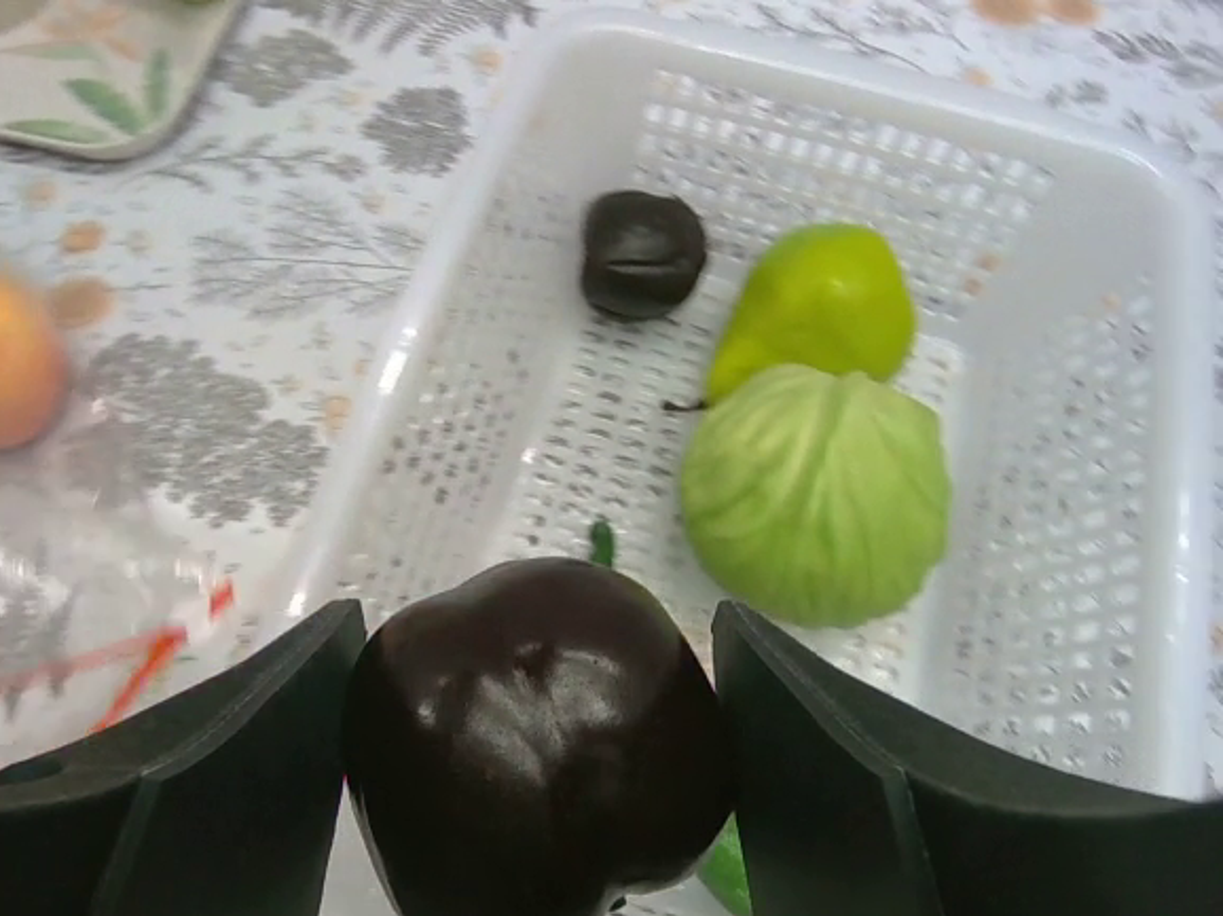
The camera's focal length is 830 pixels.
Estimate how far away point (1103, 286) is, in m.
0.320
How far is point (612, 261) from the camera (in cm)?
34.8
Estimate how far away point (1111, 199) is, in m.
0.315
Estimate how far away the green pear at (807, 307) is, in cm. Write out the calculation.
Actual span ≈ 7.1 cm
Edge pixels: (729, 318), (909, 294)
Span in pixels = √((909 − 729)² + (318 − 294)²) = 182 px
Depth = focal length × actual span ÷ span in pixels = 830 × 7.1 ÷ 182 = 32.4 cm
